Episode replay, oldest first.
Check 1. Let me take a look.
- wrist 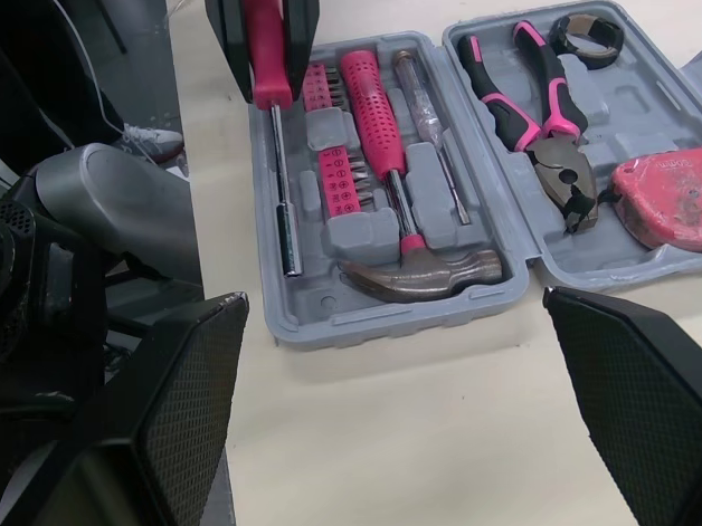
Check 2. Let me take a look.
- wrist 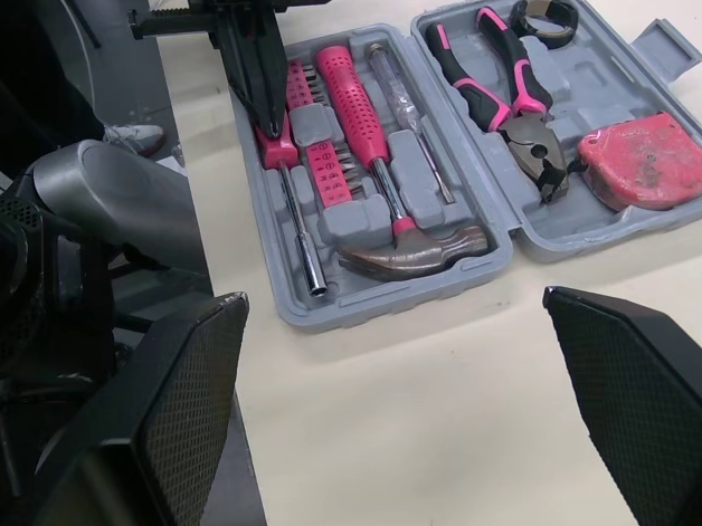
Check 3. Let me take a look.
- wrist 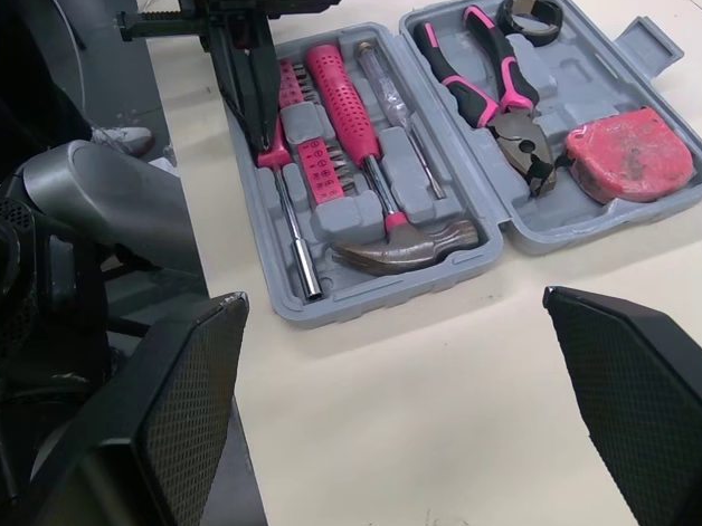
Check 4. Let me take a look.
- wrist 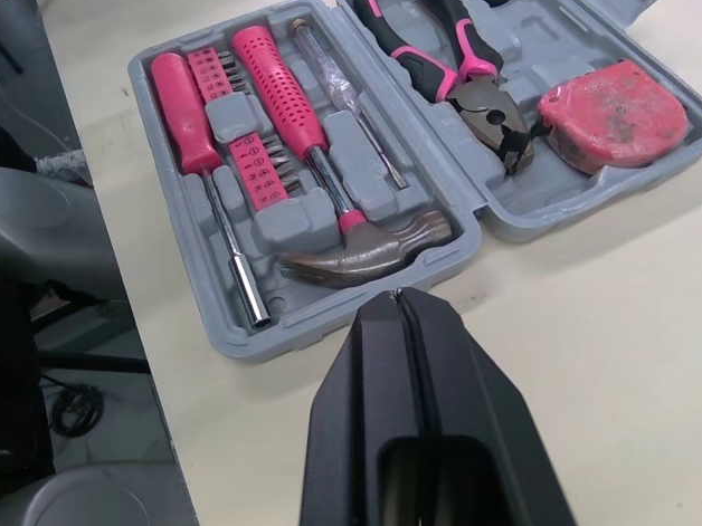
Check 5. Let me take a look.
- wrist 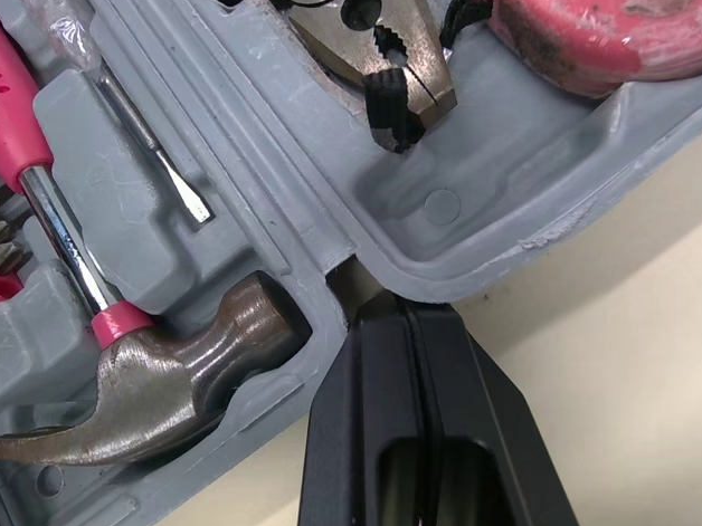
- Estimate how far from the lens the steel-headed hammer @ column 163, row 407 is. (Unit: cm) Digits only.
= 9.5
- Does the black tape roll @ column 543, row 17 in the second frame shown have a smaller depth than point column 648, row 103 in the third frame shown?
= no
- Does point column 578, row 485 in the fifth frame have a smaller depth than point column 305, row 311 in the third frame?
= yes
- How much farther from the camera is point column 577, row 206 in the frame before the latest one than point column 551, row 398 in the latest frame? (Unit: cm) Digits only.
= 9.1
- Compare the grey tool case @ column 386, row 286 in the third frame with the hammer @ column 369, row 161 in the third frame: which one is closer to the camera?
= grey tool case
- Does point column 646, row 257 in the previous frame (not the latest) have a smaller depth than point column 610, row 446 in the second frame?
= no
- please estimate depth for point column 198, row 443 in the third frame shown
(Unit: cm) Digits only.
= 7.0
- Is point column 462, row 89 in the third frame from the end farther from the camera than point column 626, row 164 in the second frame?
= yes
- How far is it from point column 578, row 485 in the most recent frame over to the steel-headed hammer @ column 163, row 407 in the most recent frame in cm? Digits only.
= 8.9
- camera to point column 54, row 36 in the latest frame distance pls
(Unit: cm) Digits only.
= 11.7
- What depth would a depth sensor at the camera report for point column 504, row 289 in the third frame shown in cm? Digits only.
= 22.6
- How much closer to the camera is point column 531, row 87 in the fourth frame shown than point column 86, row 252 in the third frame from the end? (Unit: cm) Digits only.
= 8.4
